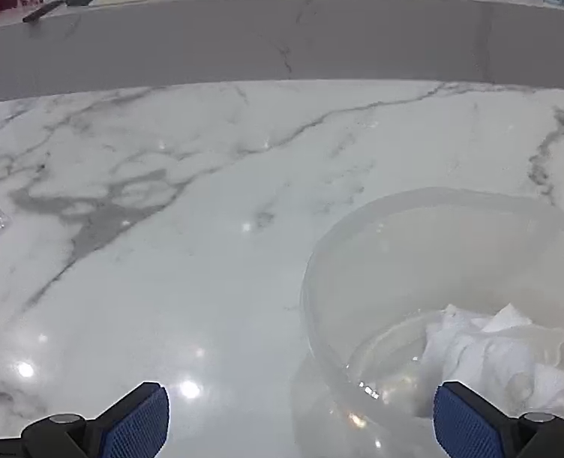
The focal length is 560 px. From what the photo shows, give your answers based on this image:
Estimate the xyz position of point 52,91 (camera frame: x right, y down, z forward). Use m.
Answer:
(-0.737, -0.445, 1.658)

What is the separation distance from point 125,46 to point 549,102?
4.280 ft

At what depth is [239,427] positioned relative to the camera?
26.6 cm

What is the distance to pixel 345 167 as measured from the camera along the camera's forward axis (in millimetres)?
462

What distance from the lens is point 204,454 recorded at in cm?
25.4

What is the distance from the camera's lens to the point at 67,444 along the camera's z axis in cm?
8.9

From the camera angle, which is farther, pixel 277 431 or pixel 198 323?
pixel 198 323

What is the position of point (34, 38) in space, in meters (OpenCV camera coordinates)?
(-0.770, -0.597, 1.552)

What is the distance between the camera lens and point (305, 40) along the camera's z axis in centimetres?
148.7

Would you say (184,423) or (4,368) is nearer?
(184,423)

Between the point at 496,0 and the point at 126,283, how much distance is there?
1374 mm

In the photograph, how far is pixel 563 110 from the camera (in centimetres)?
54.5

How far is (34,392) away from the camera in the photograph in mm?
287

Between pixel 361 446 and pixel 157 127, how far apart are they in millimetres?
396

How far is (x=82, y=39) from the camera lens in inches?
60.84

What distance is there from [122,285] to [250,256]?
88 millimetres

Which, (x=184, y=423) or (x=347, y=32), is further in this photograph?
(x=347, y=32)

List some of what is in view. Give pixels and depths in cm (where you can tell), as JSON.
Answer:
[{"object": "white marble tabletop", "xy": [217, 226], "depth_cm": 40.5}, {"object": "crumpled white cloth", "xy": [499, 351]}, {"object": "clear plastic bowl", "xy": [481, 226]}]
